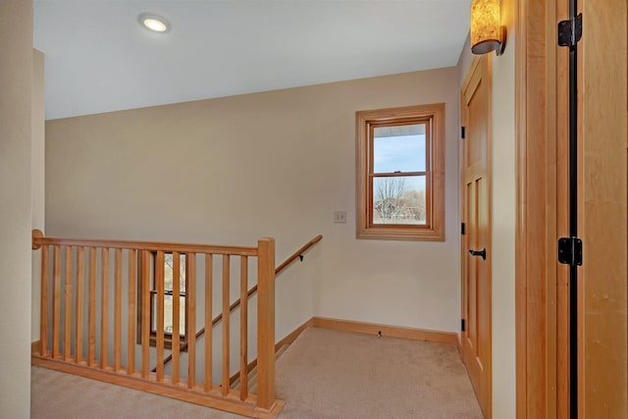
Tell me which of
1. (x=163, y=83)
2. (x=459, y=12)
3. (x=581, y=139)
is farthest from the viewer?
(x=163, y=83)

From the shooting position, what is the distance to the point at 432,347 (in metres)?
2.40

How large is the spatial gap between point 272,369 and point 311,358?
2.14 feet

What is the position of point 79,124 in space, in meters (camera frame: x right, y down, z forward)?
(-3.07, -1.12, 3.81)

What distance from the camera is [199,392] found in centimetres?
174

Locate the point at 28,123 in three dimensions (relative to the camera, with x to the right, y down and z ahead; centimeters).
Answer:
(-105, -32, 107)

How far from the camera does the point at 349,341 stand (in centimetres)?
250

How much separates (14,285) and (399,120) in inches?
107

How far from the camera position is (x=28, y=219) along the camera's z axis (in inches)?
43.3

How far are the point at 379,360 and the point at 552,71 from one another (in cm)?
203

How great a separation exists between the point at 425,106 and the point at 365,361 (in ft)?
7.10

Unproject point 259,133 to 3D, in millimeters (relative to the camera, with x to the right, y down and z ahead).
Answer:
(-576, -799, 3074)

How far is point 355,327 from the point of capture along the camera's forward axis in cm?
272

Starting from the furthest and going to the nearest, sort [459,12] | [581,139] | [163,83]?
[163,83] → [459,12] → [581,139]

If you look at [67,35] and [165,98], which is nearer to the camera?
[67,35]

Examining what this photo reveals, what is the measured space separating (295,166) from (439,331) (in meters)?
2.01

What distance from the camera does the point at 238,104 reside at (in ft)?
10.3

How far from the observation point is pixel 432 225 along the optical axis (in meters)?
2.59

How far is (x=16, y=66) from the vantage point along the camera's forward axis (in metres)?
1.02

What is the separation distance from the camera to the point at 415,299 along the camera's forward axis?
2.59 meters

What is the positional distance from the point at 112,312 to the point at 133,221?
1.22 meters

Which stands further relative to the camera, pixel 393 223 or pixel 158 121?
pixel 158 121

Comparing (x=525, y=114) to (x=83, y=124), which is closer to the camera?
(x=525, y=114)
